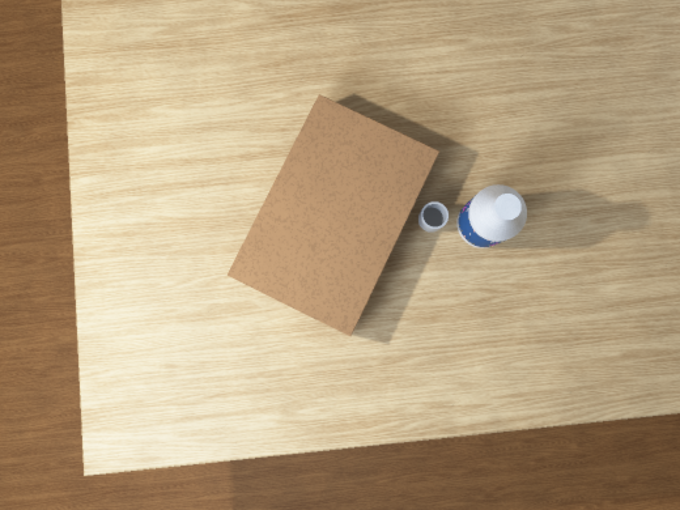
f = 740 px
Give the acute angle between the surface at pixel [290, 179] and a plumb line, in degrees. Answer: 90
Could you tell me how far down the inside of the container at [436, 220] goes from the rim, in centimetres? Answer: 3
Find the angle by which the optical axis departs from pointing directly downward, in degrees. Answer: 4
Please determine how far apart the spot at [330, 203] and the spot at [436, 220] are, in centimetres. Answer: 15
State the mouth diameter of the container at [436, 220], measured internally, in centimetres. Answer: 3
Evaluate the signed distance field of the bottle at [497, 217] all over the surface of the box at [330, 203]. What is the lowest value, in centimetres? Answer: 6
